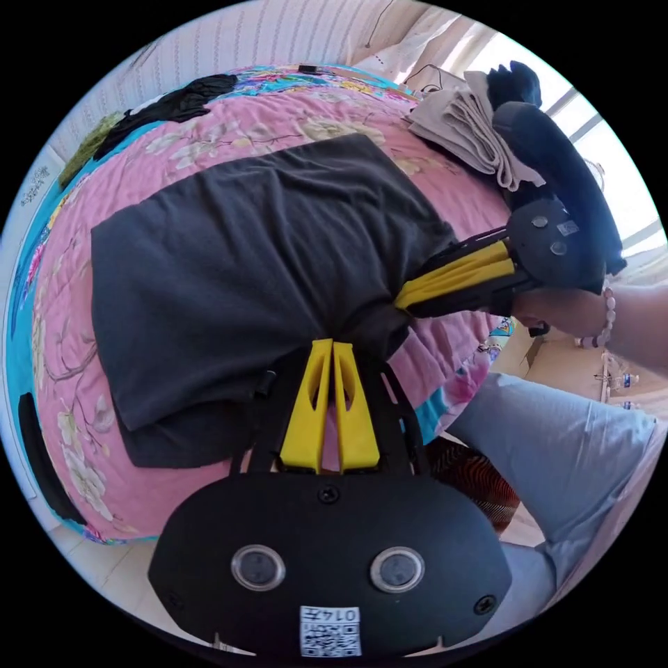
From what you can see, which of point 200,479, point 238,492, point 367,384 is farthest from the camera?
point 200,479

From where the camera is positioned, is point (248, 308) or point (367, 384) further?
point (248, 308)

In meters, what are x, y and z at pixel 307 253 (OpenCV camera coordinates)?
(-0.027, -0.078, 0.167)

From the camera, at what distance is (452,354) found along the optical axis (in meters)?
0.200

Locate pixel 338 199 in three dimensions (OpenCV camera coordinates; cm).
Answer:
(0.1, -15.4, 18.2)

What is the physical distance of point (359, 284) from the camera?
6.83 inches

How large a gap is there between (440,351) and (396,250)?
4.63 inches

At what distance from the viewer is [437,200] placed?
0.765 feet

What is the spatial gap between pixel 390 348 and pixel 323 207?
16.0 cm

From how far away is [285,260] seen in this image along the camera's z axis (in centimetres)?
16.3

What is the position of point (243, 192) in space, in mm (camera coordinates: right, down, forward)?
(-101, -158, 161)

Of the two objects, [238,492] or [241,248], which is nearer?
[238,492]

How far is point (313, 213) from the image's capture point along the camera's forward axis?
0.568 ft

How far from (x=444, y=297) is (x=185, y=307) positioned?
201 mm

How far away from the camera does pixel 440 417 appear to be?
0.639ft

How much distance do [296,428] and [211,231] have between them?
19.1cm

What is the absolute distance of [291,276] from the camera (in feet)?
0.534

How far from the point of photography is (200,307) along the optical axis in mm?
137

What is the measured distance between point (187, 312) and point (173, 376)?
5.3cm

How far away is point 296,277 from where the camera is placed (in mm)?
163

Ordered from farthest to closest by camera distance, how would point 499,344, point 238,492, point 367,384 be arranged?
point 499,344, point 367,384, point 238,492

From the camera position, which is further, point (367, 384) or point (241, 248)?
point (241, 248)

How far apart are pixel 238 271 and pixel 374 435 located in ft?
0.525
